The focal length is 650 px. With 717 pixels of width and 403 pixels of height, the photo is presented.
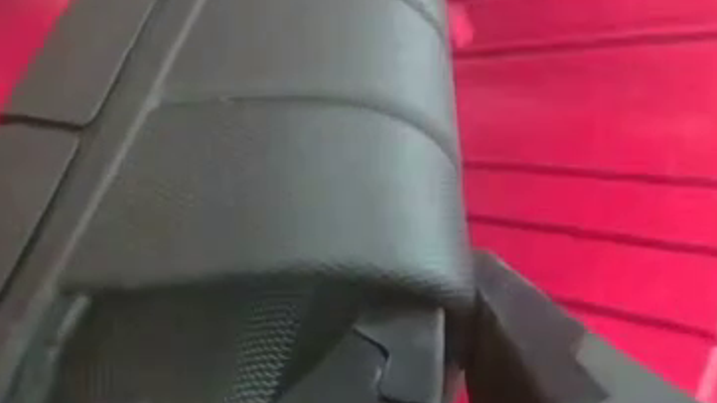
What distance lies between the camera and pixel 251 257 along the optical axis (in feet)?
0.272

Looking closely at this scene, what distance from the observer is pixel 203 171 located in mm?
89

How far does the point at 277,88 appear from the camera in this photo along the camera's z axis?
9.6 cm

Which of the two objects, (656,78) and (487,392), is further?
(656,78)

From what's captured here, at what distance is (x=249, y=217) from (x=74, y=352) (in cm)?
2.8

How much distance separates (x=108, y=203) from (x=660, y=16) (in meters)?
0.223

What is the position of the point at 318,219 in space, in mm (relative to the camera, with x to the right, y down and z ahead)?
(-5, 2, 85)

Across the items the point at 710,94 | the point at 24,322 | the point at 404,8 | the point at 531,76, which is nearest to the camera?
the point at 24,322

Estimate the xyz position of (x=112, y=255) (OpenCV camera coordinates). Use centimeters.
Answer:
(-3.2, 0.7, 8.5)

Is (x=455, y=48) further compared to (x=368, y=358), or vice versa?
(x=455, y=48)

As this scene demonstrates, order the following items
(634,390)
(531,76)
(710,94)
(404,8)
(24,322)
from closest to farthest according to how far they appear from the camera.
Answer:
(634,390) < (24,322) < (404,8) < (710,94) < (531,76)

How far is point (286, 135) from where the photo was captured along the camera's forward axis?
0.092 metres

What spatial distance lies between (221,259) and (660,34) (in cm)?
22.1

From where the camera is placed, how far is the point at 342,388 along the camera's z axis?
61 millimetres

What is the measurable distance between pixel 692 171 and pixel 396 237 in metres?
0.195

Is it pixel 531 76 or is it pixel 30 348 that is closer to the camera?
pixel 30 348

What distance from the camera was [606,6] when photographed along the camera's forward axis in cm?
24.6

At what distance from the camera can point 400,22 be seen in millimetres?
110

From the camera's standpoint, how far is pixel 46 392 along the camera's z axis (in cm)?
8.2

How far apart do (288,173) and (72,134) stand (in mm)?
32

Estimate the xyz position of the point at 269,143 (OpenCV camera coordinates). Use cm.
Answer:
(-1.2, -0.8, 9.1)

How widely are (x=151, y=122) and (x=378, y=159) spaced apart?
3.3 cm

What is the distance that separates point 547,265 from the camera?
9.62 inches
